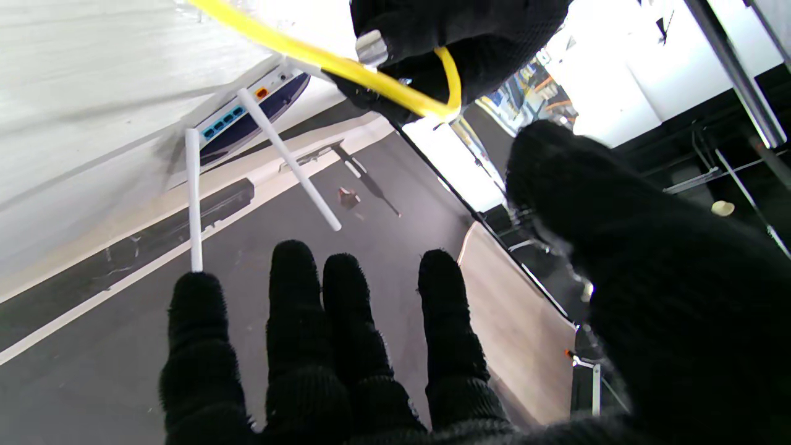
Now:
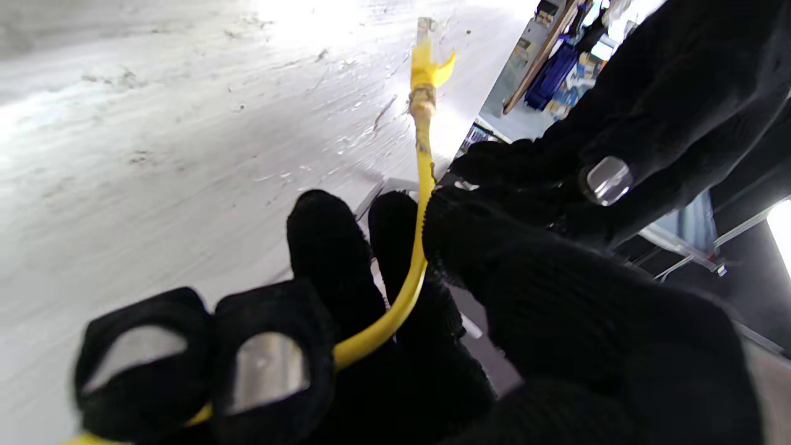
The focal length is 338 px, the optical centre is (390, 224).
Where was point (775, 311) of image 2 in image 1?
[572, 291]
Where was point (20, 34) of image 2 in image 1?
out of view
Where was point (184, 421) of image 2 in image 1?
on the gripper
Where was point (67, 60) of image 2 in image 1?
out of view
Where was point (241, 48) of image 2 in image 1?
out of view
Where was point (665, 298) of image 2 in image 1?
on the gripper
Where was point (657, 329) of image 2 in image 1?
on the gripper
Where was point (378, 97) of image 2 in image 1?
out of view
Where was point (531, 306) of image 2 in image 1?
on the gripper
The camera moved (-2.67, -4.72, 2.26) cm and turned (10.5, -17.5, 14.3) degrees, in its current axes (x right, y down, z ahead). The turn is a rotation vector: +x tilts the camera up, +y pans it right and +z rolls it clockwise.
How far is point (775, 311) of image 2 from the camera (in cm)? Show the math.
In image 1: (572, 291)
Lens distortion: too large to triangulate
Depth by eye: about 283.0 cm
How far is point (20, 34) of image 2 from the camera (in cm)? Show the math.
In image 1: out of view, so can't triangulate
Depth by eye: about 8.4 cm
